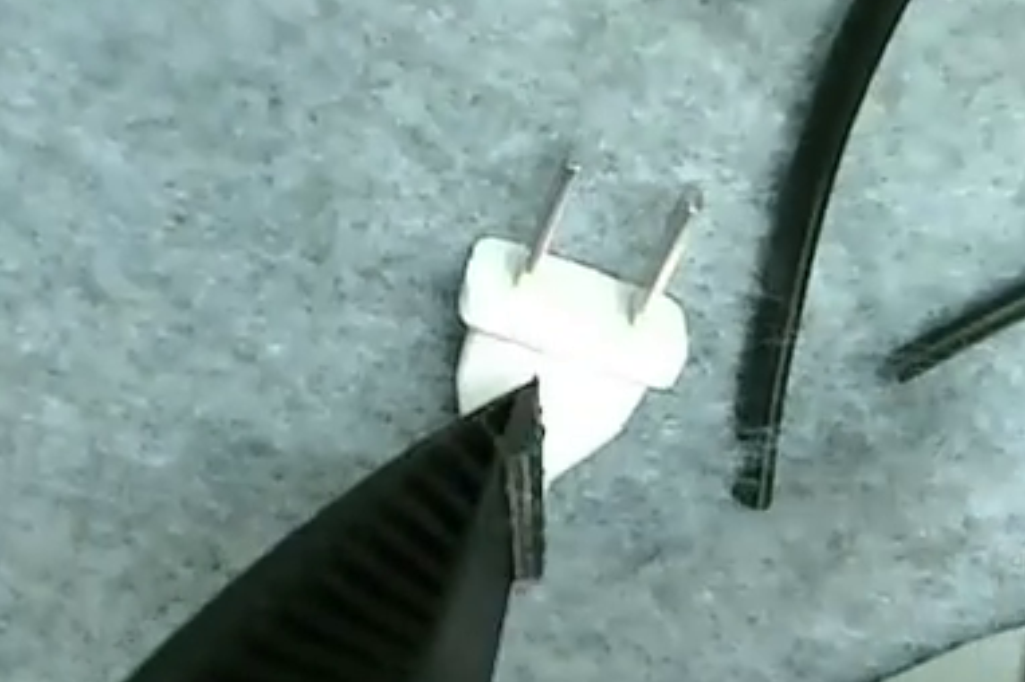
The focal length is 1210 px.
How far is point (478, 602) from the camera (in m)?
0.107
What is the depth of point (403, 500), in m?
0.108
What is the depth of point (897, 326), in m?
0.134
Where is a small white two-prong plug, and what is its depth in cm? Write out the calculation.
Position in the image: (572, 336)
Endpoints: (466, 339), (688, 347)
Size in pixels = √((688 − 466)² + (347 − 339)²) = 222 px
Real size ≈ 2.4 cm
Depth = focal length × real size / size in pixels = 1210 × 2.4 / 222 = 13.1 cm
